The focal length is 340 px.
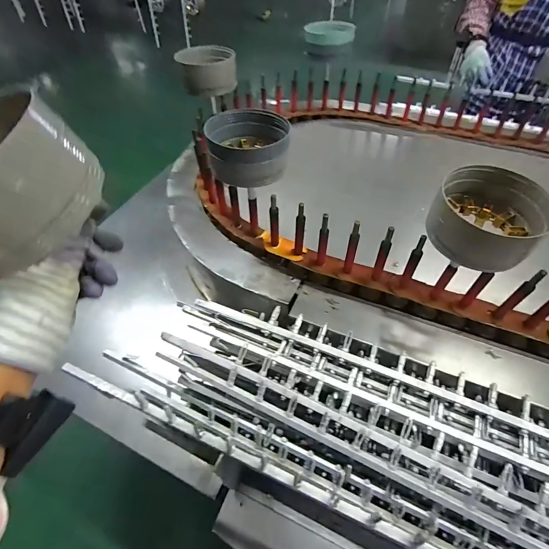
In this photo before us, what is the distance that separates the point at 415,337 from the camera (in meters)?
0.755

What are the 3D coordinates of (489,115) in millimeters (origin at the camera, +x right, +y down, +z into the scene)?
(602, -444, 916)

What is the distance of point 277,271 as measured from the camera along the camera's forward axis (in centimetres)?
69.4

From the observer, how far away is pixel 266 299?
0.664 metres

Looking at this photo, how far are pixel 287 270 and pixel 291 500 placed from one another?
409mm

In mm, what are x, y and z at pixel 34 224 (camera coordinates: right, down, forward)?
(-167, -35, 236)

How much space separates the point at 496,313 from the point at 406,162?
2.223ft

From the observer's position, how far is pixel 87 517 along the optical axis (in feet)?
3.404

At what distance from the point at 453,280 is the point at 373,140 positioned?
714 millimetres

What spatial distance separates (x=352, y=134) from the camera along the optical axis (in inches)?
43.72

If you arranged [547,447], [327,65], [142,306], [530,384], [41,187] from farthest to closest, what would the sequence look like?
[327,65] → [142,306] → [530,384] → [547,447] → [41,187]

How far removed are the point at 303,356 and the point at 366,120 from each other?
83.6 cm

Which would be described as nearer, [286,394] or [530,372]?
[286,394]

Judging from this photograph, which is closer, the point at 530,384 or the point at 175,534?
the point at 530,384

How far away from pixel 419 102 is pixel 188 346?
0.937 m

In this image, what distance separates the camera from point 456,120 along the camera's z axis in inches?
37.99

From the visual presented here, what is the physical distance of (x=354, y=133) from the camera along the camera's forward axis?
1106 mm

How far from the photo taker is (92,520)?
1.043 meters

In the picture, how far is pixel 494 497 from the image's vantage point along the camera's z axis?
46.3 cm

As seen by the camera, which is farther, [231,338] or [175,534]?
[175,534]

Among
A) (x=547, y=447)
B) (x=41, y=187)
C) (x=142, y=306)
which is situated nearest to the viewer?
(x=41, y=187)

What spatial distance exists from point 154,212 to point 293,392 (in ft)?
2.877

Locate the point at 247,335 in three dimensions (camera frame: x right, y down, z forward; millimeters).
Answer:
(-51, 114, 634)
